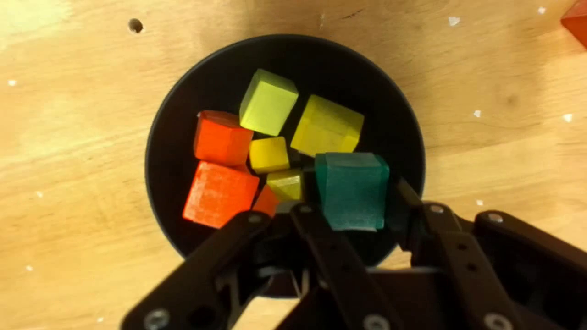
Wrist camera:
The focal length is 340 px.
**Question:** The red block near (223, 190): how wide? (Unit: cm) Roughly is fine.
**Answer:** 4 centimeters

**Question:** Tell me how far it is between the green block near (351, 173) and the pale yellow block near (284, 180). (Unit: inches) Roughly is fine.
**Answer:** 4 inches

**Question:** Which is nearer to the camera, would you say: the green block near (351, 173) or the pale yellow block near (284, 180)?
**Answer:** The green block

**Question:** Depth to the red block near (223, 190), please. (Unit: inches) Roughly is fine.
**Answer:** 8 inches

